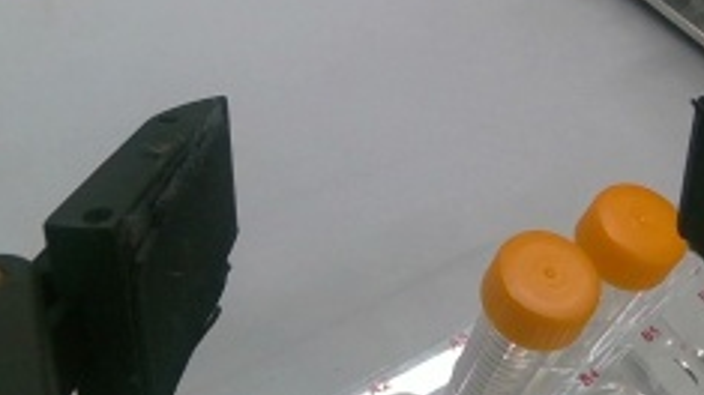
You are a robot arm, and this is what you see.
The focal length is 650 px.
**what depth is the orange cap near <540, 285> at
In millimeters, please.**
roughly 121 millimeters

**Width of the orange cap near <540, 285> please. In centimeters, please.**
roughly 2.0 centimeters

